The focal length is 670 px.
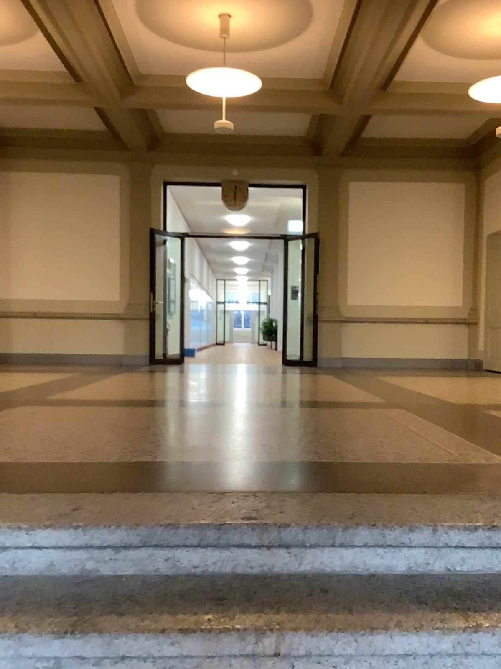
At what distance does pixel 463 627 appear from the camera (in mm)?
1608

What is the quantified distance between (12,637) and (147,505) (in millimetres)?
577

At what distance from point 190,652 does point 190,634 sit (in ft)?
0.15

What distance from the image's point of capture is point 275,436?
10.9 feet

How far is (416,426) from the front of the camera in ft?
11.8

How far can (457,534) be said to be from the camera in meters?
1.94

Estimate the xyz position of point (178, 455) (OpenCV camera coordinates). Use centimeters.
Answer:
(-31, 52, 288)

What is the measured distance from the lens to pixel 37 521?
6.37 ft

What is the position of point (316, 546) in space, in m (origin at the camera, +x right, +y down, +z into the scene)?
(0.19, 0.62, 1.93)

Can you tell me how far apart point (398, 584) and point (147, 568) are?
706 mm

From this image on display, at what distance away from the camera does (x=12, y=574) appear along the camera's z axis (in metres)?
1.88

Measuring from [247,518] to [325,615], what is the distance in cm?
40

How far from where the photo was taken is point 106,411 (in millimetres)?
4060

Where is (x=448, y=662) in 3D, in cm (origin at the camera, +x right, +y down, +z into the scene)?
(48, 80, 161)

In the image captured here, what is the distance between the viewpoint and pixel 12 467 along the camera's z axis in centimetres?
262

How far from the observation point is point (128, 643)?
5.19 feet
